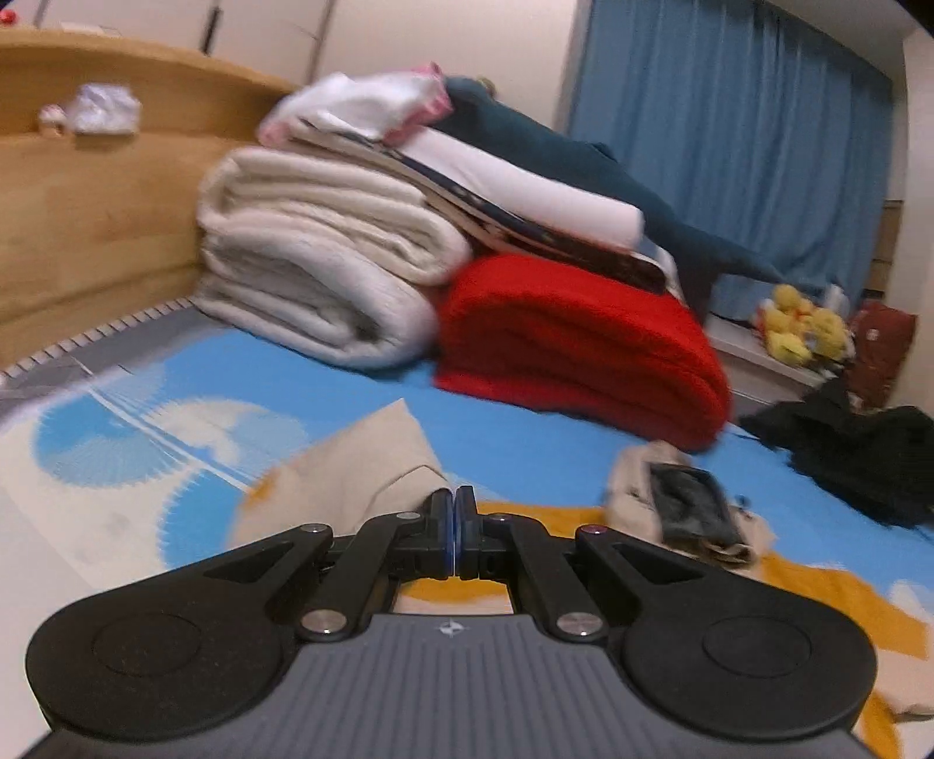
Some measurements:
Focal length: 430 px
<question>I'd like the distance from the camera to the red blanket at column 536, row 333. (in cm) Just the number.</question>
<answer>71.4</answer>
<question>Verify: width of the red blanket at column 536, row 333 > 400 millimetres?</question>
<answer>No</answer>
